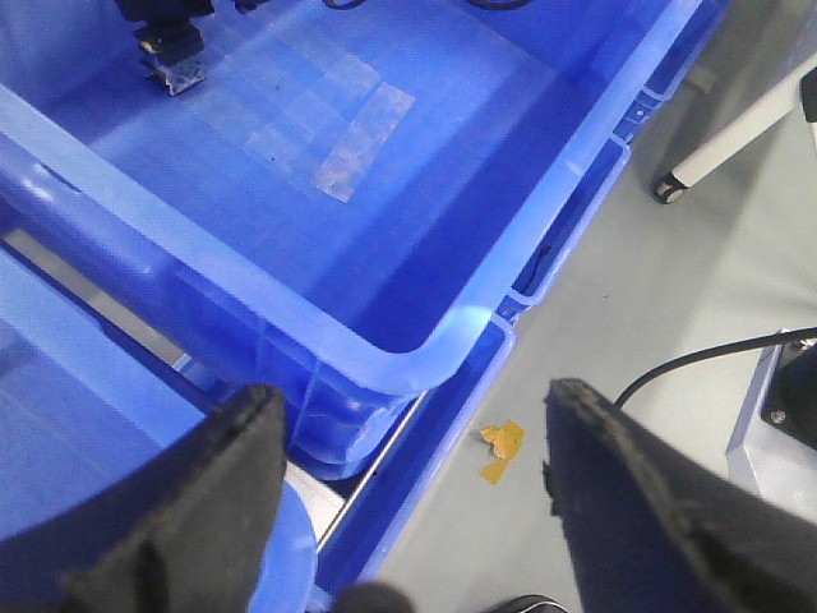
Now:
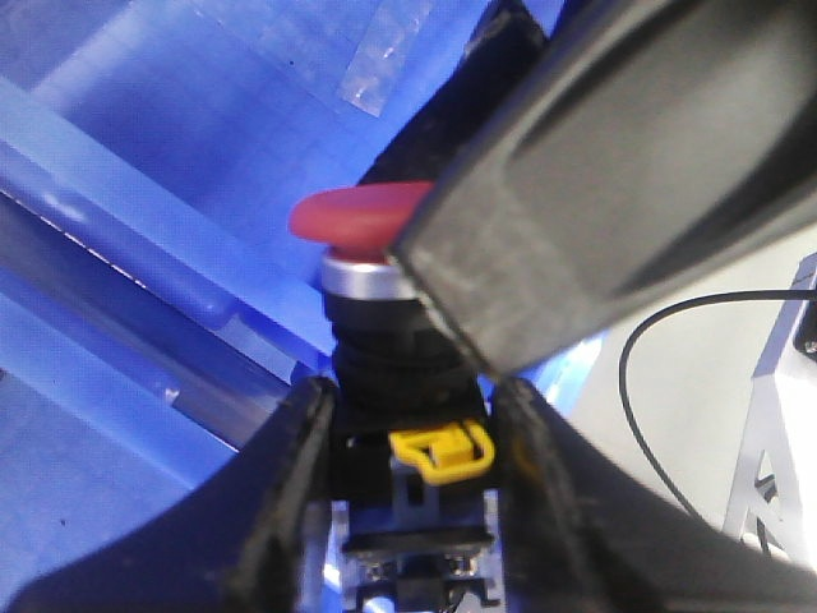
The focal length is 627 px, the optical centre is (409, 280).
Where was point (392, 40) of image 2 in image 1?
[362, 145]
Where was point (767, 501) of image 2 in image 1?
hidden
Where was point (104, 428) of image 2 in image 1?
[31, 337]
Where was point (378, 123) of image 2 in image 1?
[346, 208]
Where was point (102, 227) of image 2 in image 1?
[65, 202]
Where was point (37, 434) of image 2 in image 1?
out of view
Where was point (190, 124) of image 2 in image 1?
[178, 202]
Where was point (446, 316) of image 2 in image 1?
moved
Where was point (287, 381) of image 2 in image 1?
hidden
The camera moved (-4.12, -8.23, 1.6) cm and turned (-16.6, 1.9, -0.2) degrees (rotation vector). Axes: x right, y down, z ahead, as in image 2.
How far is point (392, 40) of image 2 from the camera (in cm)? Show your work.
Match in image 1: (362, 145)
Lens distortion: small
Without the rotation = (362, 145) rotated by (16.6, -1.9, 0.2) degrees = (335, -65)
Shift in y = -65 - 40 = -105 px
Pixels from centre = -65 - 280 = -345 px
Depth = (focal length × move down - pixels from centre × move ahead) / shift = (627 × (-8.23) - (-345) × 1.6) / (-105) = (-5160.21 - (-552)) / (-105) = -4608.21 / (-105) = 43.9 cm
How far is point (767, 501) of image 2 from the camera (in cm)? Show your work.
Match in image 1: hidden, so can't triangulate
Estimated depth ≈ 48.9 cm
